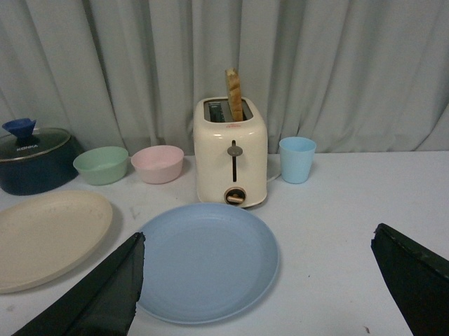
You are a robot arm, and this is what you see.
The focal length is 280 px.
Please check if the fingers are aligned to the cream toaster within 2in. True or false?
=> false
